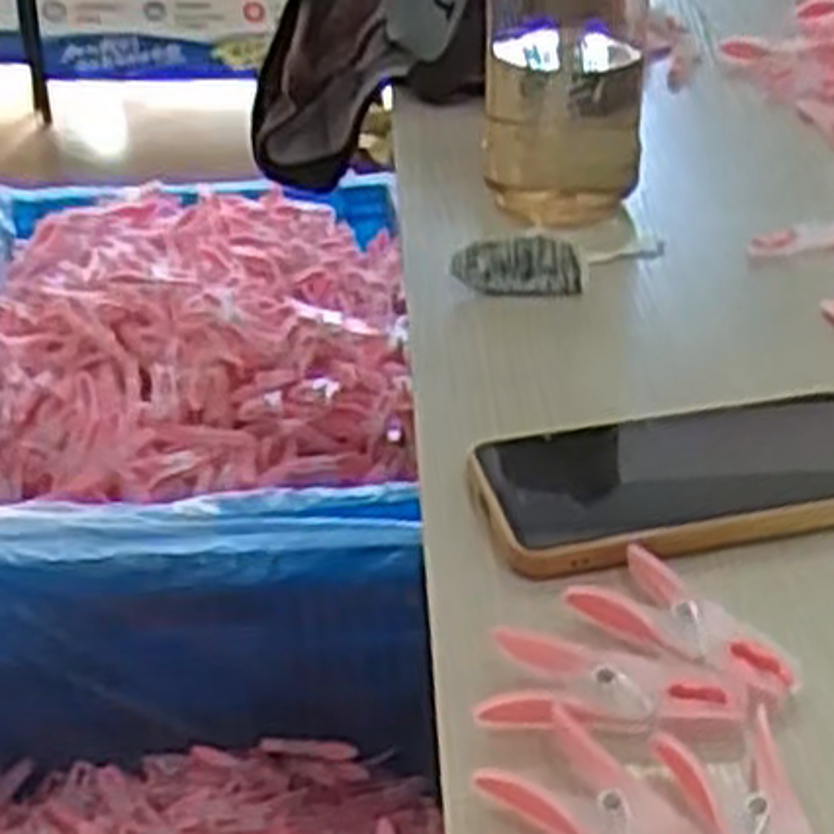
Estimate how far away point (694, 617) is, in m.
0.429
